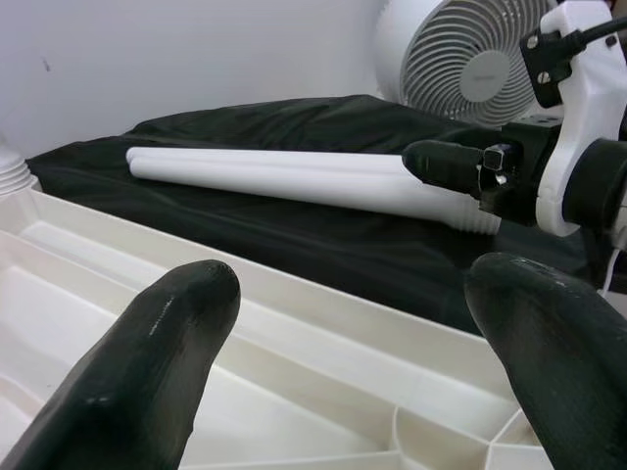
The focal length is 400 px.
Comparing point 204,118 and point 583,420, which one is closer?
point 583,420

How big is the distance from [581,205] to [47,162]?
541mm

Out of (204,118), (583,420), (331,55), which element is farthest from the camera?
(331,55)

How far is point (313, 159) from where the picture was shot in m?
0.373

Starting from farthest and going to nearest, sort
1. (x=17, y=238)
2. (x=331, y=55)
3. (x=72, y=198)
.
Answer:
(x=331, y=55), (x=72, y=198), (x=17, y=238)

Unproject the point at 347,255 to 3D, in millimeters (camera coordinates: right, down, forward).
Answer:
(22, 16, 303)

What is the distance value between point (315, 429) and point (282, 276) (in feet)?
0.304

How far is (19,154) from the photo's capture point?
16.43 inches

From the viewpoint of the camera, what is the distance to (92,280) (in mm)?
270

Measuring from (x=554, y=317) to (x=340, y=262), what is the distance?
0.227 meters

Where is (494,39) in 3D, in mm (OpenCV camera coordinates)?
(241, -265, 542)

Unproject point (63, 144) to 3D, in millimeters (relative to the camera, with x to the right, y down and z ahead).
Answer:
(-303, -106, 472)

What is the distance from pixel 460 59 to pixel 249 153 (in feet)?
1.142

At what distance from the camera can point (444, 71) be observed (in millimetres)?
569

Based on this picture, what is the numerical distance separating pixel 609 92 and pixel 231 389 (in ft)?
0.807

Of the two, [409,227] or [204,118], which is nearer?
[409,227]

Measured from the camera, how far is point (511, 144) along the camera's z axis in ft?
0.701

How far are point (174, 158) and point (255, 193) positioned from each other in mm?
102

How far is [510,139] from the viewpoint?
217 millimetres

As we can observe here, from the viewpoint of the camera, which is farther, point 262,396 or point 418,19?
point 418,19

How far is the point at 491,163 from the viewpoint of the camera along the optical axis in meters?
0.213

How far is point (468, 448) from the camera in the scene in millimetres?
155

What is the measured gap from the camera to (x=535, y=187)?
20.9cm
